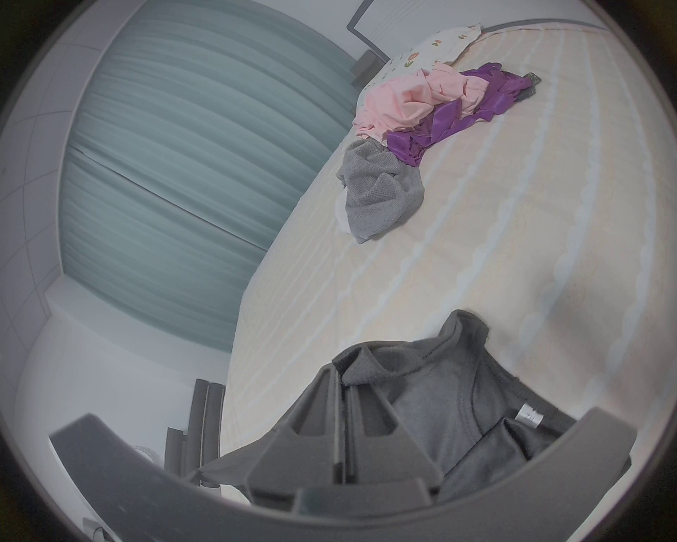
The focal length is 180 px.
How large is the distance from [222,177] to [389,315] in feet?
4.850

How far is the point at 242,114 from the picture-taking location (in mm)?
905

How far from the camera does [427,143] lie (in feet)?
0.936

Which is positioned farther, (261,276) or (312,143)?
(312,143)

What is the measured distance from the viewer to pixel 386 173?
0.893 feet

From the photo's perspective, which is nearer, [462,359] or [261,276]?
[462,359]

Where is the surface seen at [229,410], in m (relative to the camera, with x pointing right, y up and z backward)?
(-0.460, -0.587, -0.582)

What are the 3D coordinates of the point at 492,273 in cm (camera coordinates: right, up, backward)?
(14.7, -0.3, -14.3)

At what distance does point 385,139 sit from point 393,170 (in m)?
0.081

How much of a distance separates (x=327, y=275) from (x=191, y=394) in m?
2.366

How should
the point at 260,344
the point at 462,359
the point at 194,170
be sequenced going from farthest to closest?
the point at 194,170 > the point at 260,344 > the point at 462,359

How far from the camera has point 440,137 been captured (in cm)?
27.0

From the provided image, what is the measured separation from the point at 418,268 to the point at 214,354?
8.598 feet

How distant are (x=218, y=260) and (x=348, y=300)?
1569 millimetres

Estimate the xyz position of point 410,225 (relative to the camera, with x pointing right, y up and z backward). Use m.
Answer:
(0.108, 0.069, -0.258)

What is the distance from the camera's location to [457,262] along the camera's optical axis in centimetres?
17.8

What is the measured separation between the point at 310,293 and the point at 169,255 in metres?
1.647

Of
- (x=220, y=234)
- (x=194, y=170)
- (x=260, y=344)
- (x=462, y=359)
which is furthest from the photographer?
(x=220, y=234)

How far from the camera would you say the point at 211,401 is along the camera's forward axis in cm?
147.4

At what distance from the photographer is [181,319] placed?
62.55 inches

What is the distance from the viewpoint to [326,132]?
116.8cm

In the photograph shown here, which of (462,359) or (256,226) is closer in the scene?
(462,359)

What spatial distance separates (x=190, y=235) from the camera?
1241 mm
